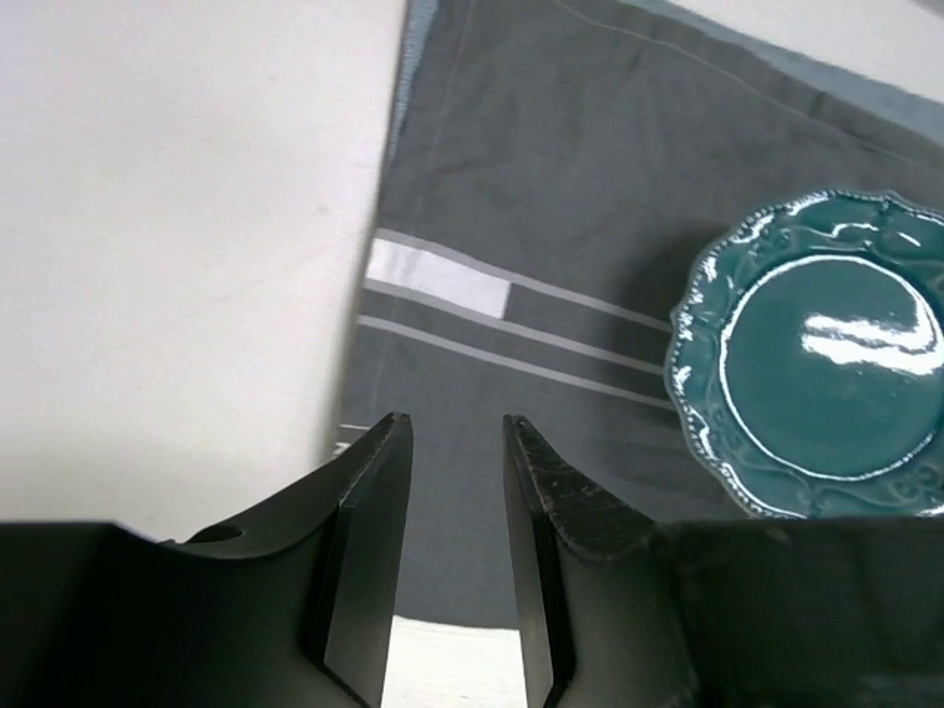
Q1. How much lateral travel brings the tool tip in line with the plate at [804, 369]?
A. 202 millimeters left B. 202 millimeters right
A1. B. 202 millimeters right

